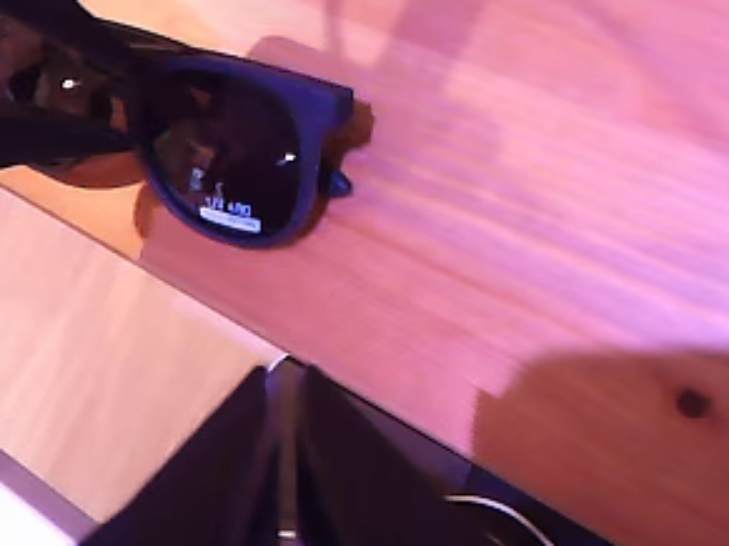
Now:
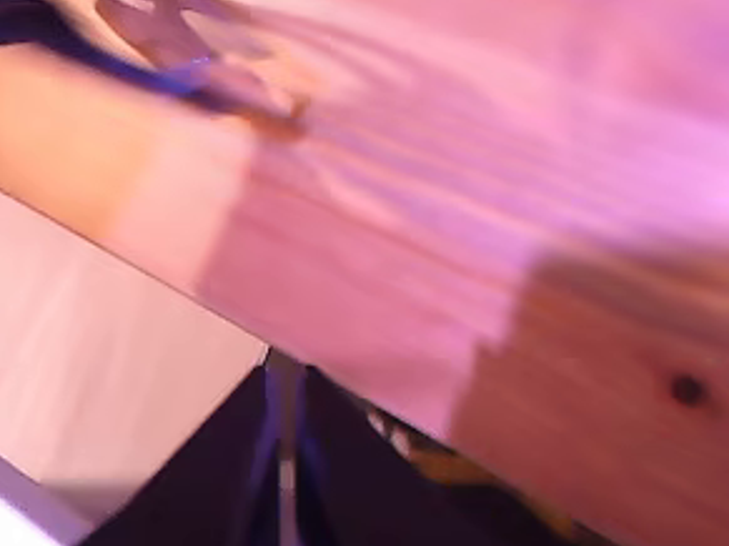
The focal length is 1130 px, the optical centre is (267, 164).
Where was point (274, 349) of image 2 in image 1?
[292, 358]
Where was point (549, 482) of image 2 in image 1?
[560, 489]
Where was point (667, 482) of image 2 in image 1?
[672, 490]
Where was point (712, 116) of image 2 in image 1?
[720, 148]
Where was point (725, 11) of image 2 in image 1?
out of view
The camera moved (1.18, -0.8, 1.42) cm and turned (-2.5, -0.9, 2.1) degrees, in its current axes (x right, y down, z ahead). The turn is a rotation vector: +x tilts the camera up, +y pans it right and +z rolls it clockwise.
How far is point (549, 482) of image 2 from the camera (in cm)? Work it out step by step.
Same point in image 1: (560, 489)
Lens distortion: small
Corrected for the turn = (560, 489) rotated by (2.5, 0.9, -2.1) degrees = (586, 426)
Parallax in y = 426 - 482 = -56 px
Pixels from centre = 426 - 164 = 262 px
Depth = (focal length · move down - pixels from centre · move ahead) / parallax = (1130 · (-0.8) - 262 · 1.42) / (-56) = (-904 - 372.04) / (-56) = -1276.04 / (-56) = 22.8 cm
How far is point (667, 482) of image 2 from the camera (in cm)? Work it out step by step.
Same point in image 1: (672, 490)
Lens distortion: small
Corrected for the turn = (672, 490) rotated by (2.5, 0.9, -2.1) degrees = (698, 424)
Parallax in y = 424 - 482 = -58 px
Pixels from centre = 424 - 164 = 260 px
Depth = (focal length · move down - pixels from centre · move ahead) / parallax = (1130 · (-0.8) - 260 · 1.42) / (-58) = (-904 - 369.2) / (-58) = -1273.2 / (-58) = 22.0 cm
